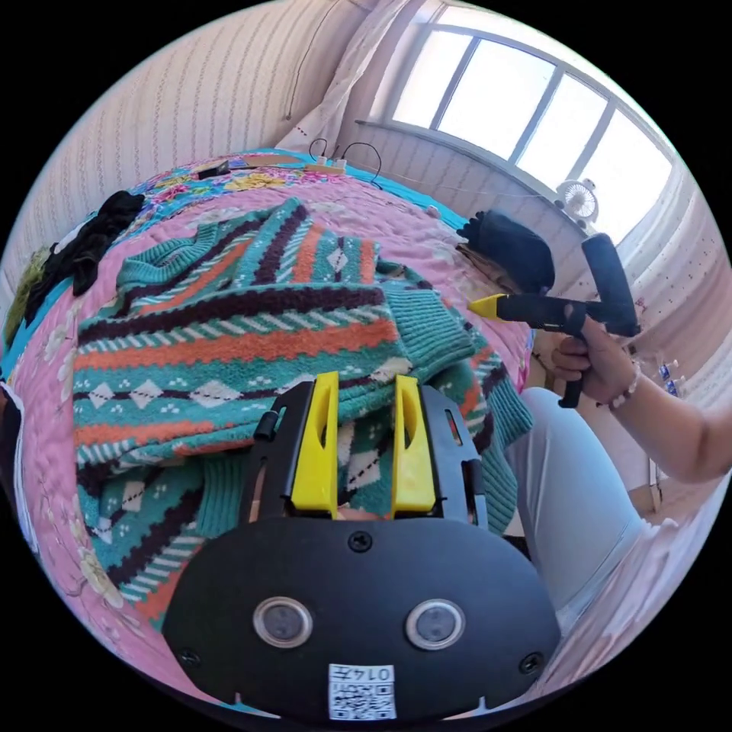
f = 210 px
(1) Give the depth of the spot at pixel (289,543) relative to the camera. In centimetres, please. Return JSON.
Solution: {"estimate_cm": 4.4}
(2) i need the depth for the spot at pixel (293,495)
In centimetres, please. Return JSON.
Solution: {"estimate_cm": 6.1}
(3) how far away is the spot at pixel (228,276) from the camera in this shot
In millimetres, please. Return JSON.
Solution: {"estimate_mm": 240}
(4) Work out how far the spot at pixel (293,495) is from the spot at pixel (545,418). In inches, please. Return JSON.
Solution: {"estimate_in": 15.8}
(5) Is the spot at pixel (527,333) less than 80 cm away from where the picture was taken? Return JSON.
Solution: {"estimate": true}
